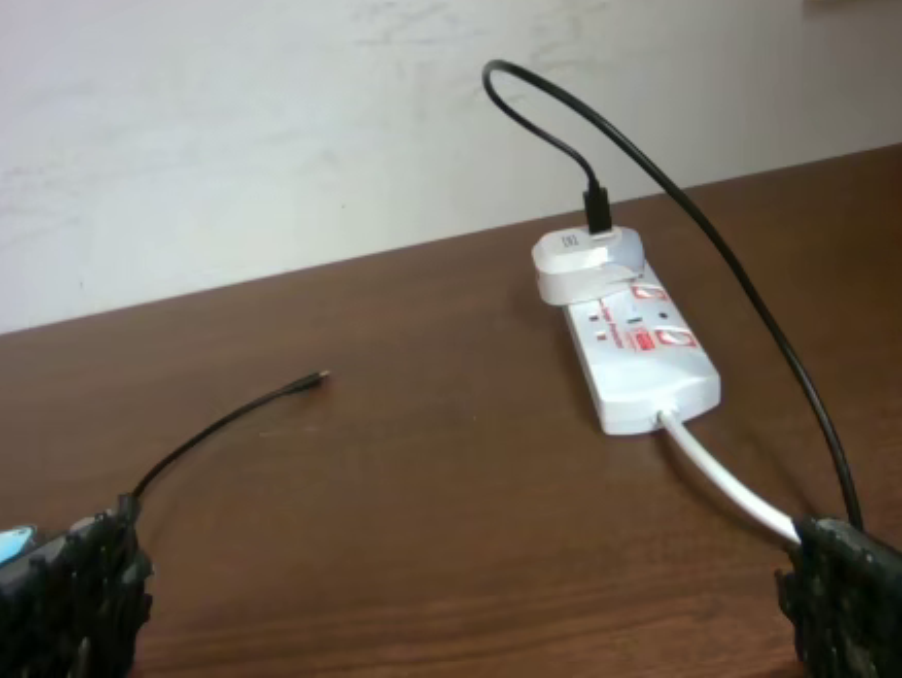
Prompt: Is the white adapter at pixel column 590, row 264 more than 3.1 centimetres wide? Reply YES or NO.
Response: YES

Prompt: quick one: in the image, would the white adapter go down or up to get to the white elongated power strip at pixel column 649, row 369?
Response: down

